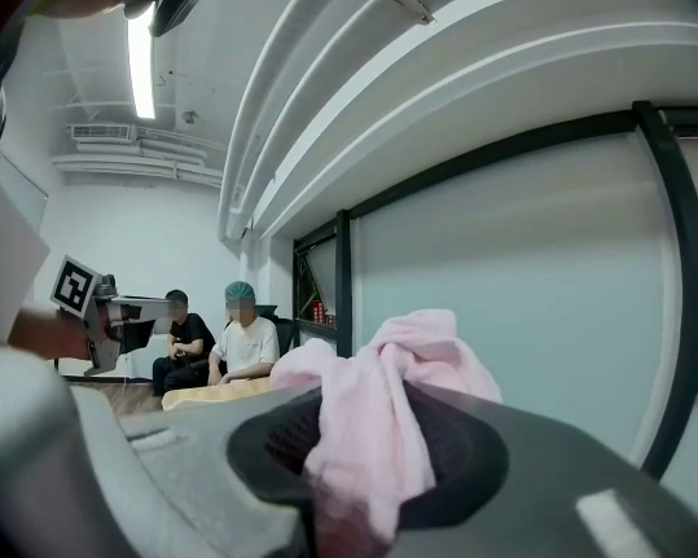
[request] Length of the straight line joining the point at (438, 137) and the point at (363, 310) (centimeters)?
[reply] 107.8 cm
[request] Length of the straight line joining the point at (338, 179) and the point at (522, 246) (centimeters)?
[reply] 92.4 cm
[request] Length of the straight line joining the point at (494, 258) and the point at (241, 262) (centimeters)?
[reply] 279.0 cm
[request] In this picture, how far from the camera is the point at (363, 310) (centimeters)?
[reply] 133.0 cm
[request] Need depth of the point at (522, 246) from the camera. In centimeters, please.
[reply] 57.4 cm
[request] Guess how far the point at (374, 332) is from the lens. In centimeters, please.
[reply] 122.7 cm
